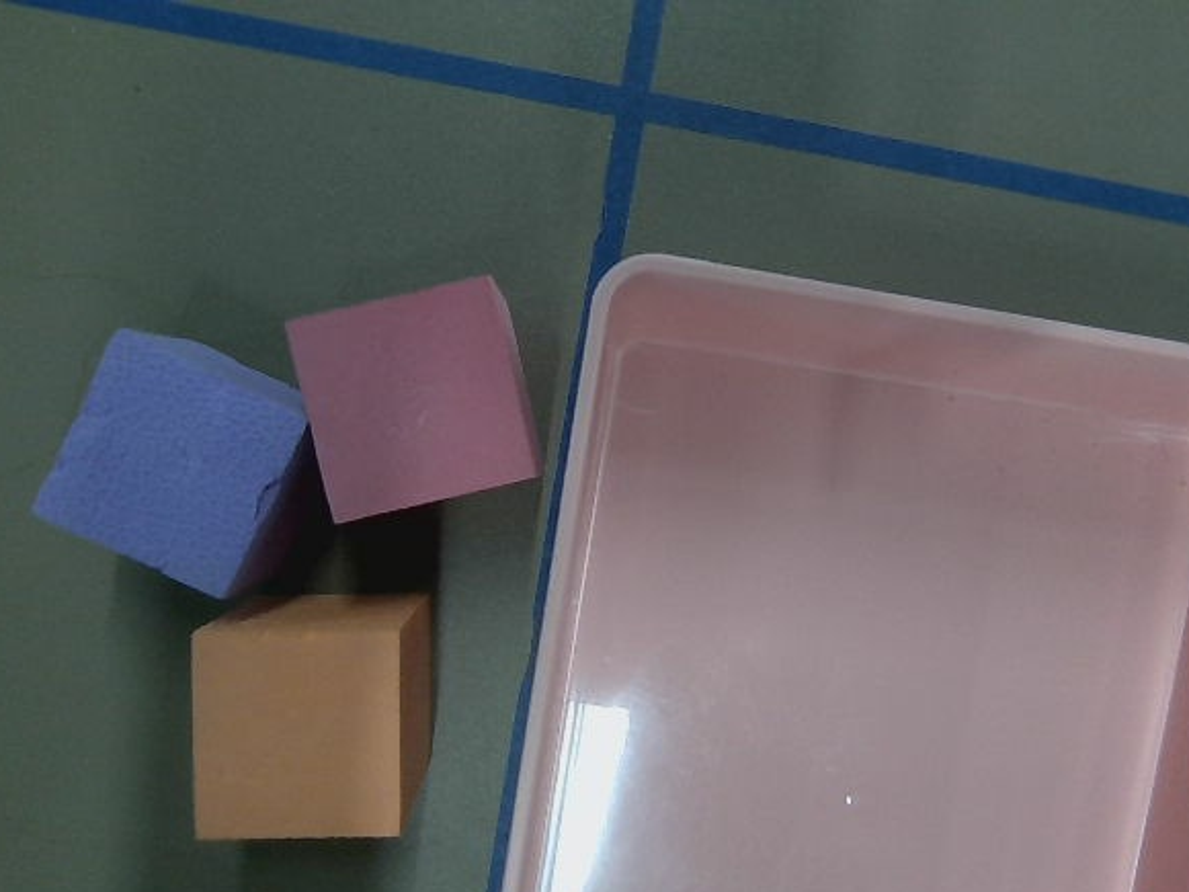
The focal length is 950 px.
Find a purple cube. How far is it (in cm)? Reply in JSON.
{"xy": [171, 460], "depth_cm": 26.2}
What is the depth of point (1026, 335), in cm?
23.5
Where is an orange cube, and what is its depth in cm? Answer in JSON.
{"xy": [312, 714], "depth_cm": 26.9}
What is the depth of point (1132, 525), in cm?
33.7
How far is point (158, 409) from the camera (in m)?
0.261
